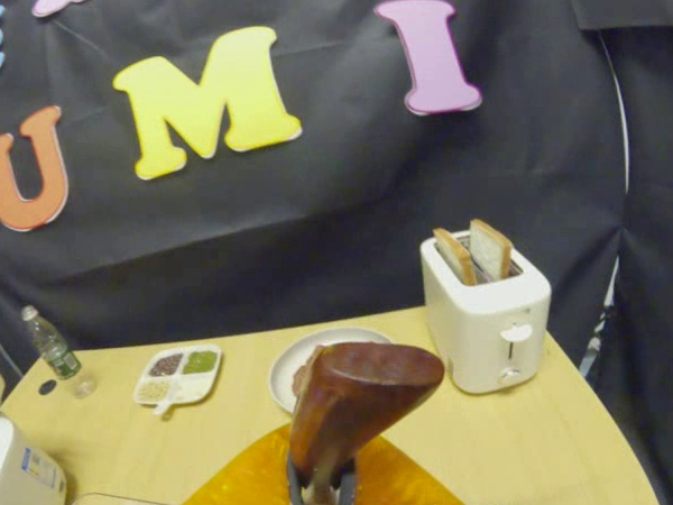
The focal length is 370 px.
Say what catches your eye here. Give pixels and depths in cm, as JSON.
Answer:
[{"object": "wooden spoon", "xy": [355, 400], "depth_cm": 7.4}]

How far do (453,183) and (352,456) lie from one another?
2.345 ft

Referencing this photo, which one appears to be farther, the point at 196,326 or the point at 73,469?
the point at 196,326

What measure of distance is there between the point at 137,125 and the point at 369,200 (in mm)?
528

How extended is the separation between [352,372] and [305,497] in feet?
0.19

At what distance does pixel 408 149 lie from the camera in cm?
69.1

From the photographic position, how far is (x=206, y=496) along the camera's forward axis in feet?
0.25

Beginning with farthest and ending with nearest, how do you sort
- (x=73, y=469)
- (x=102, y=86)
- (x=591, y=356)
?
1. (x=591, y=356)
2. (x=102, y=86)
3. (x=73, y=469)

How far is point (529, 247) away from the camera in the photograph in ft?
2.51

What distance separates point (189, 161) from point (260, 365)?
1.578 ft

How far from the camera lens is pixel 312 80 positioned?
0.65 metres

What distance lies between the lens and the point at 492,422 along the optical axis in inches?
14.24

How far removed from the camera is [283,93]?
66.0cm

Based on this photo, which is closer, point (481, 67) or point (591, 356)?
point (481, 67)

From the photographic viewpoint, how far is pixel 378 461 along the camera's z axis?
0.10 meters

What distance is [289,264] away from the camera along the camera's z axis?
2.485 feet

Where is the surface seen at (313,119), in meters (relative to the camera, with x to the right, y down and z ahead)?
(-0.042, -0.300, 0.676)

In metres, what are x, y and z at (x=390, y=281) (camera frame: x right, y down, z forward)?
(0.120, 0.070, 0.787)
